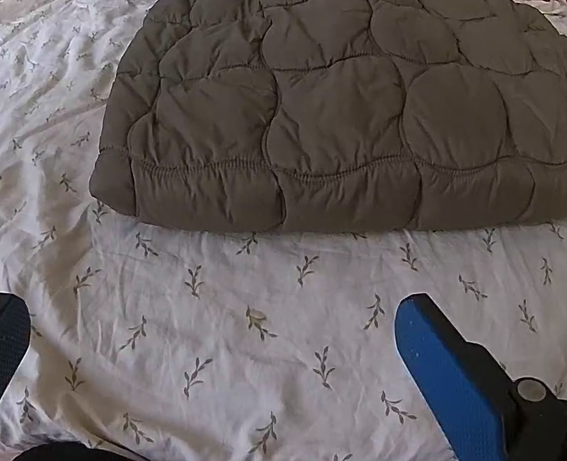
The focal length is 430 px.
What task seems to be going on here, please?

The gripper appears to be getting ready to handle or fold a padded fabric item.

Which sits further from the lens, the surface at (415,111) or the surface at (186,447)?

the surface at (415,111)

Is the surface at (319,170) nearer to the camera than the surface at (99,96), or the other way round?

Pretty sure it's the surface at (319,170).

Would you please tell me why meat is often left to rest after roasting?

Resting helps the meat keep more of its juices when it is sliced.

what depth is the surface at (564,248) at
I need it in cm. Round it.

The depth is 32 centimetres.

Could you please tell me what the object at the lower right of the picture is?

It appears to be a blue and black finger of the gripper.

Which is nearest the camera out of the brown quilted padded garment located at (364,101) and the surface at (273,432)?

It looks like the surface at (273,432) is nearer.

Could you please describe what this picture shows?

A brown quilted, padded item lies on a pale fabric printed with small leafy sprigs, with blue and black gripper parts visible at the lower edges.

